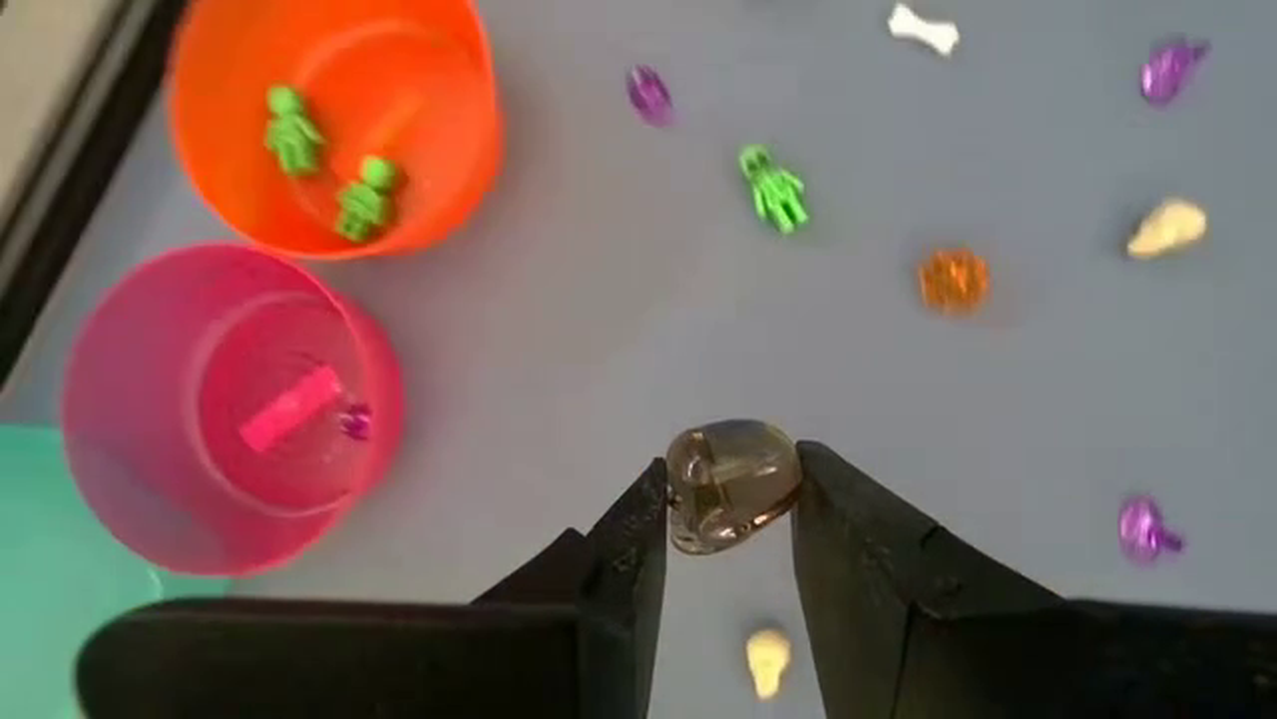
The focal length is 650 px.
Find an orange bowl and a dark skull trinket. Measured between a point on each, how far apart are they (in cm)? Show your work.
Orange bowl: pixel (342, 120), depth ~ 26.6 cm
Dark skull trinket: pixel (729, 482), depth ~ 9.7 cm
Gap in the image plane ~ 18.2 cm
Depth gap = 26.6 - 9.7 = 16.9 cm
Distance = sqrt(gap in the image plane**2 + depth gap**2) = sqrt(18.2**2 + 16.9**2) = 24.8 cm
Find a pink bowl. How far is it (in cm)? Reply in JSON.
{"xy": [220, 408], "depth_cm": 26.8}
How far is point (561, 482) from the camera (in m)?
0.258
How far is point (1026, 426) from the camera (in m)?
0.242
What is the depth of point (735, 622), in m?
0.251
